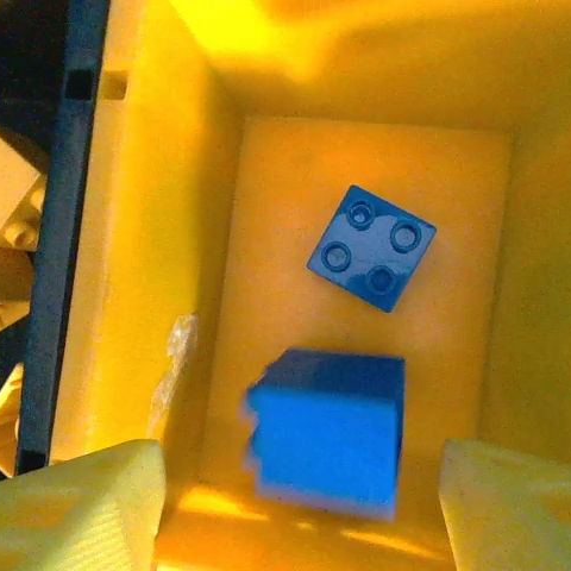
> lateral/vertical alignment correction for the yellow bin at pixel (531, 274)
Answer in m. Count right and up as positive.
0.065, 0.019
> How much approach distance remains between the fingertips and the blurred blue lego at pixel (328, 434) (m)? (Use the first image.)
0.026
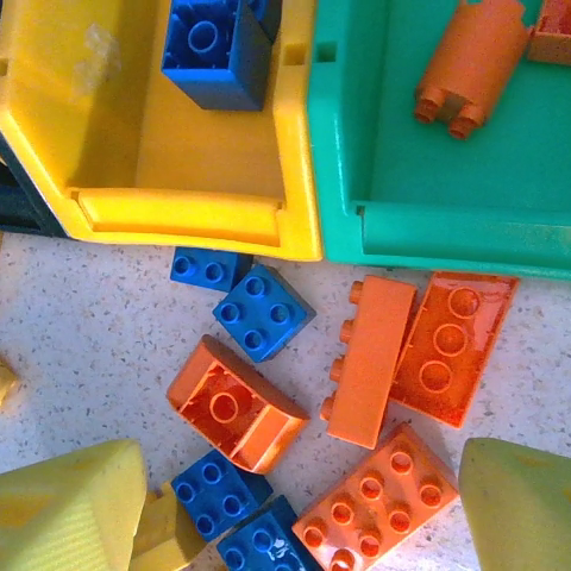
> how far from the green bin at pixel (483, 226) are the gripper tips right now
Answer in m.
0.104
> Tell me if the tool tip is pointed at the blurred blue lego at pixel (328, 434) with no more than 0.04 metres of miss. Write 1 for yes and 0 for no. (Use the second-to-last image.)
1
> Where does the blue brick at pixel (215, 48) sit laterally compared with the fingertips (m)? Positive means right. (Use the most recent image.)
-0.034
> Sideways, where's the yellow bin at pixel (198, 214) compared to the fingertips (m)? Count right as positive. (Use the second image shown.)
-0.041
